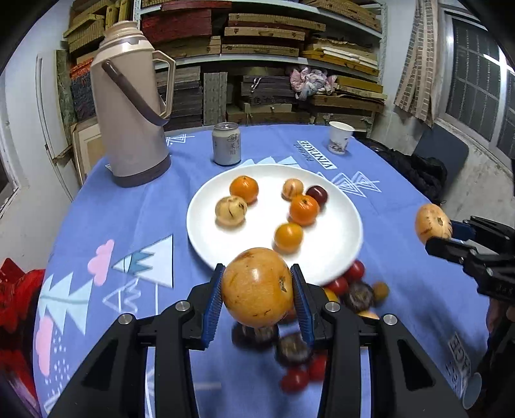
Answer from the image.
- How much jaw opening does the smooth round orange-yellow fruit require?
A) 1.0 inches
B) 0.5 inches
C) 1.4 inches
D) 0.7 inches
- C
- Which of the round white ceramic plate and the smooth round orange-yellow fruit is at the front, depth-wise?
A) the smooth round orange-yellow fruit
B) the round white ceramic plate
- A
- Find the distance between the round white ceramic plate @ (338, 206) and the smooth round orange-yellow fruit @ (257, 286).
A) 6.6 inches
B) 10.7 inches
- B
